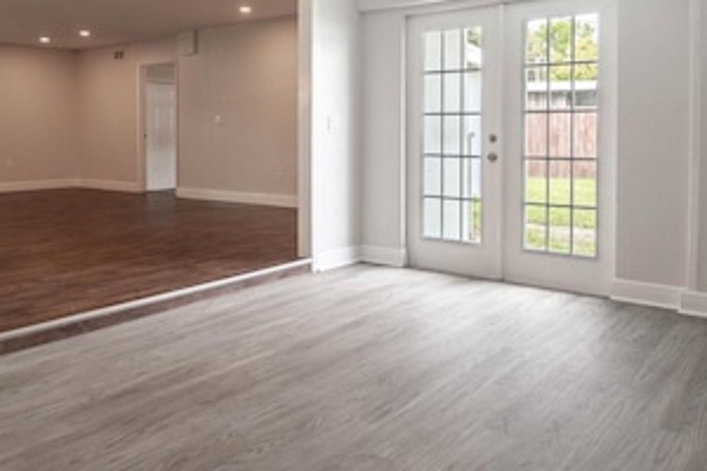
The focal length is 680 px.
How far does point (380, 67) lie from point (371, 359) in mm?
2860

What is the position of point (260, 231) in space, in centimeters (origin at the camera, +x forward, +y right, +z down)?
(699, -95, -7)

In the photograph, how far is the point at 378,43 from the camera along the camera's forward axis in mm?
5437

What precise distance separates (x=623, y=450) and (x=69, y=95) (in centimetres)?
1162

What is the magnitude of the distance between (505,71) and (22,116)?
9399 mm

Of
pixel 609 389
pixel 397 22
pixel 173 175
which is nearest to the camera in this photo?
pixel 609 389

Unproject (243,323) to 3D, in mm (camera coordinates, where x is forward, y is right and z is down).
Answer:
(3963, -626, 482)

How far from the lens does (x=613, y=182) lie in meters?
4.44

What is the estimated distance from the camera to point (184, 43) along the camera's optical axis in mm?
10041

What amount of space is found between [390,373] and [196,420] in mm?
919

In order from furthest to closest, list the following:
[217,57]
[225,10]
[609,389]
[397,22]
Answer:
[217,57], [225,10], [397,22], [609,389]

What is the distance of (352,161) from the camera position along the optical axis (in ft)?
18.4

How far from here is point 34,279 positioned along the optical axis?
4809 mm

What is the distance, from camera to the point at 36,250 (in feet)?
19.4

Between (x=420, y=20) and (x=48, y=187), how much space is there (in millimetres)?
8922

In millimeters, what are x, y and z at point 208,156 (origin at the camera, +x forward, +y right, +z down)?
(10123, -2185, -1224)

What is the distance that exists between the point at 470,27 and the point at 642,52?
1.32 m

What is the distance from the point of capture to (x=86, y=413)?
9.12ft

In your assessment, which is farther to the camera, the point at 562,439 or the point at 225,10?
the point at 225,10

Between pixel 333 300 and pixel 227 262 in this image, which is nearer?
pixel 333 300

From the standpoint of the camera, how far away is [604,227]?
4.54m

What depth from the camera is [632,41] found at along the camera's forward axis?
165 inches

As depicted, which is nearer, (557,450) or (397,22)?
(557,450)
